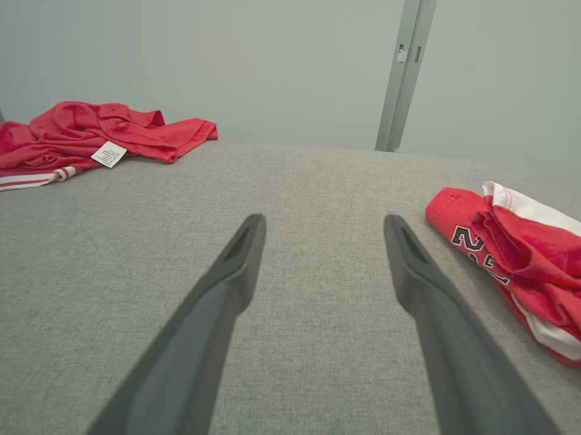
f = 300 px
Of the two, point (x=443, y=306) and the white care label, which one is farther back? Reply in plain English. Of the pair point (x=443, y=306) and the white care label, the one farther out is the white care label.
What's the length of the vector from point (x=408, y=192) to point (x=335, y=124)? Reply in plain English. Point (x=408, y=192) and point (x=335, y=124) sit about 470 mm from each other.
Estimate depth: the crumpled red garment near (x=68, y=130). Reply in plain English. The depth of the crumpled red garment near (x=68, y=130) is 358 mm.
